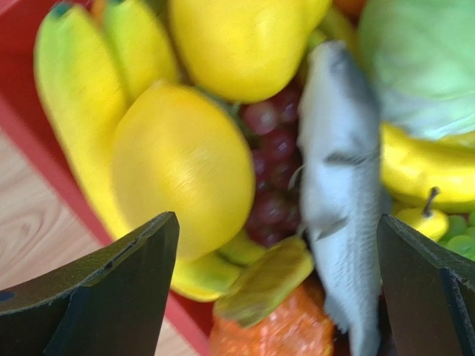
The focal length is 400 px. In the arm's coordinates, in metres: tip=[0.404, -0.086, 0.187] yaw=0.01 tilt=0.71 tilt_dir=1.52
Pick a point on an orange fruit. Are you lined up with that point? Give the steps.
Orange fruit: pixel (282, 347)
Going straight down, the gripper lands at: (271, 184)
Gap right in the picture ≈ 0.007 m
Gap up in the picture ≈ -0.093 m
Picture right, in the arm's axes = (cos(yaw), sin(yaw)) = (cos(0.01), sin(0.01)) = (1.000, 0.010)
Picture up, in the arm's axes = (-sin(yaw), cos(yaw)) = (-0.010, 1.000)
Move = gap right × picture right + gap up × picture up = 0.007 × (1.000, 0.010) + (-0.093) × (-0.010, 1.000) = (0.008, -0.093) m
Target = tip + move = (0.404, -0.086) + (0.008, -0.093) = (0.412, -0.179) m
Length of the move = √(0.008² + (-0.093)²) = 0.093 m
Lined up (within 0.02 m)? 0.093 ≥ 0.02, so no
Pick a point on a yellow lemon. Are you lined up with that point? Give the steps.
Yellow lemon: pixel (181, 166)
Going straight down, the gripper lands at: (271, 184)
Gap right in the picture ≈ -0.040 m
Gap up in the picture ≈ 0.017 m
Picture right, in the arm's axes = (cos(yaw), sin(yaw)) = (cos(0.01), sin(0.01)) = (1.000, 0.010)
Picture up, in the arm's axes = (-sin(yaw), cos(yaw)) = (-0.010, 1.000)
Move = gap right × picture right + gap up × picture up = -0.040 × (1.000, 0.010) + 0.017 × (-0.010, 1.000) = (-0.040, 0.017) m
Target = tip + move = (0.404, -0.086) + (-0.040, 0.017) = (0.364, -0.069) m
Length of the move = √((-0.040)² + 0.017²) = 0.043 m
Lined up (within 0.02 m)? 0.043 ≥ 0.02, so no
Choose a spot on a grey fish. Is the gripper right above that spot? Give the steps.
Grey fish: pixel (338, 181)
Going straight down, the gripper lands at: (271, 184)
Gap right in the picture ≈ 0.033 m
Gap up in the picture ≈ 0.008 m
Picture right, in the arm's axes = (cos(yaw), sin(yaw)) = (cos(0.01), sin(0.01)) = (1.000, 0.010)
Picture up, in the arm's axes = (-sin(yaw), cos(yaw)) = (-0.010, 1.000)
Move = gap right × picture right + gap up × picture up = 0.033 × (1.000, 0.010) + 0.008 × (-0.010, 1.000) = (0.033, 0.008) m
Target = tip + move = (0.404, -0.086) + (0.033, 0.008) = (0.437, -0.078) m
Length of the move = √(0.033² + 0.008²) = 0.034 m
Lined up (within 0.02 m)? 0.034 ≥ 0.02, so no
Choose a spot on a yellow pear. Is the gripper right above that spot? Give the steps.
Yellow pear: pixel (245, 18)
Going straight down, the gripper lands at: (271, 184)
Gap right in the picture ≈ -0.012 m
Gap up in the picture ≈ 0.081 m
Picture right, in the arm's axes = (cos(yaw), sin(yaw)) = (cos(0.01), sin(0.01)) = (1.000, 0.010)
Picture up, in the arm's axes = (-sin(yaw), cos(yaw)) = (-0.010, 1.000)
Move = gap right × picture right + gap up × picture up = -0.012 × (1.000, 0.010) + 0.081 × (-0.010, 1.000) = (-0.013, 0.081) m
Target = tip + move = (0.404, -0.086) + (-0.013, 0.081) = (0.391, -0.005) m
Length of the move = √((-0.013)² + 0.081²) = 0.082 m
Lined up (within 0.02 m)? 0.082 ≥ 0.02, so no
